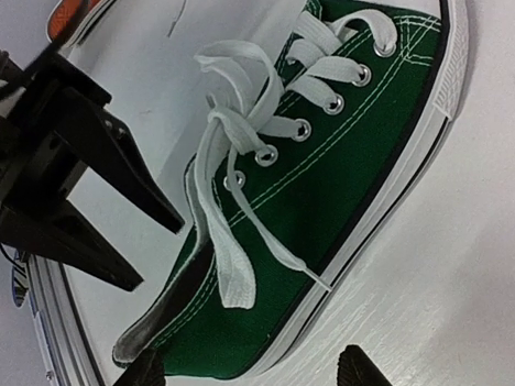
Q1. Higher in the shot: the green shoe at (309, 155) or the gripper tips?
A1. the green shoe at (309, 155)

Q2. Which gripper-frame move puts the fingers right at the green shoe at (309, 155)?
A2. right 22mm; up 23mm; forward 83mm

